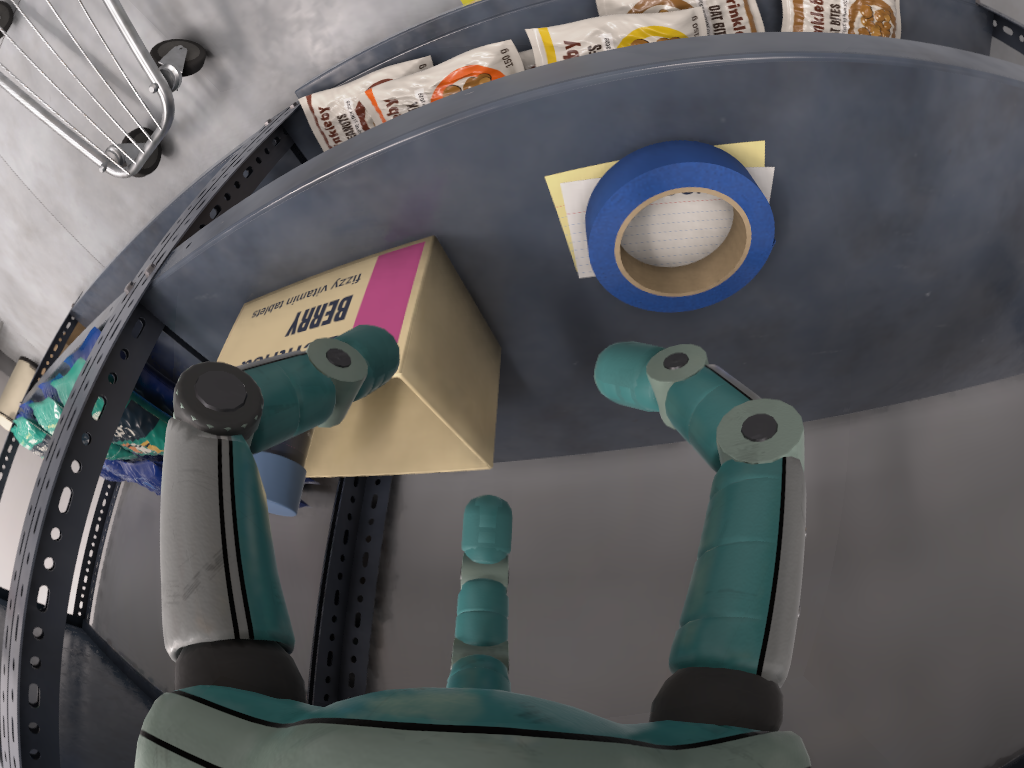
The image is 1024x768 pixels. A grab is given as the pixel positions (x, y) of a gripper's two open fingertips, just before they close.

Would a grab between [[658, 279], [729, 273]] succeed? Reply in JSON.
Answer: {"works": false, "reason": "too_narrow"}

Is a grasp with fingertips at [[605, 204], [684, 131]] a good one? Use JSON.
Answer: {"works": false, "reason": "finger_hits_object"}

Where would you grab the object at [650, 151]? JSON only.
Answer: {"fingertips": [[577, 261], [638, 239]]}

